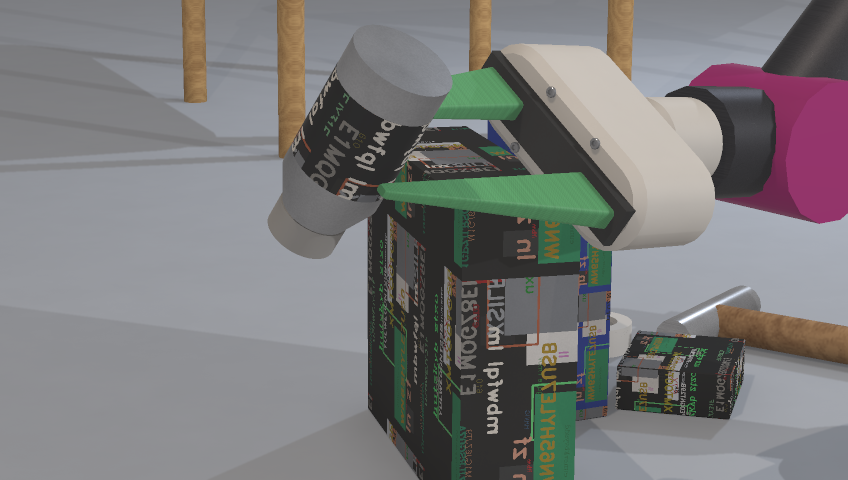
### Need depth of the surface at column 810, row 443 from the camera. Report lengths in cm. Return JSON.
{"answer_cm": 107.9}

### How far does the box near column 681, row 374 lie from the point of view of this shot, in cm? Return JSON.
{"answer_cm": 112.0}

### I want to know how far the hammer near column 760, row 327 is from the camera. Report lengths in cm. Return JSON.
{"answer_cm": 124.8}

### i need the depth for the bottle near column 356, row 137
Report lengths in cm. Return JSON.
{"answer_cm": 70.5}

